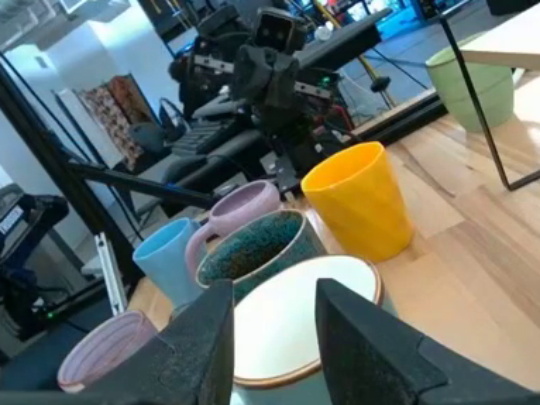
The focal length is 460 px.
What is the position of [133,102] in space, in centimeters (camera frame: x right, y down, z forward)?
(-117.1, -85.2, 384.3)

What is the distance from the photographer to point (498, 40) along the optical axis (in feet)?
1.168

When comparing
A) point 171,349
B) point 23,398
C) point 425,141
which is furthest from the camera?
point 425,141

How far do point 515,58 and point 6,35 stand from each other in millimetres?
4535

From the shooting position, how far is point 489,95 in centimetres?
58.1

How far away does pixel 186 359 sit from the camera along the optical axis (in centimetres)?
6.6

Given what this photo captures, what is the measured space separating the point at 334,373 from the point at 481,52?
1.108ft

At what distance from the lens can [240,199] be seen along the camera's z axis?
54.9 cm

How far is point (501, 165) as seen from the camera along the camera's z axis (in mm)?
460

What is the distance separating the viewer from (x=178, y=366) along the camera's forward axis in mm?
63

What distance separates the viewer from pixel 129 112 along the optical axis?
377.8 centimetres

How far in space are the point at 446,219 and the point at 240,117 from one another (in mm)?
791

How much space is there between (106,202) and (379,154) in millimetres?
546

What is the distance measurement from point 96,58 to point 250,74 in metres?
4.091

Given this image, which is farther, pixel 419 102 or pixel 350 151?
pixel 419 102

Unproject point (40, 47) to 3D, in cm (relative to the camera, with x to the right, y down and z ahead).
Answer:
(-206.7, -139.5, 398.3)

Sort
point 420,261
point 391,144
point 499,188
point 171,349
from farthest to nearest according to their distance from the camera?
point 391,144 → point 499,188 → point 420,261 → point 171,349

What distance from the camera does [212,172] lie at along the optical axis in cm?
107.8

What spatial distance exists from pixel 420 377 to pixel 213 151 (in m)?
1.118

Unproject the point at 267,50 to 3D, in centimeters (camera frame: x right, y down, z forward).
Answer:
(-0.5, -18.7, 56.8)

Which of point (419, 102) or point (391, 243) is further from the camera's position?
point (419, 102)

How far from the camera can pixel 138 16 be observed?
415.8cm

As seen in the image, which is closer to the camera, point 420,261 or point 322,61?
point 420,261
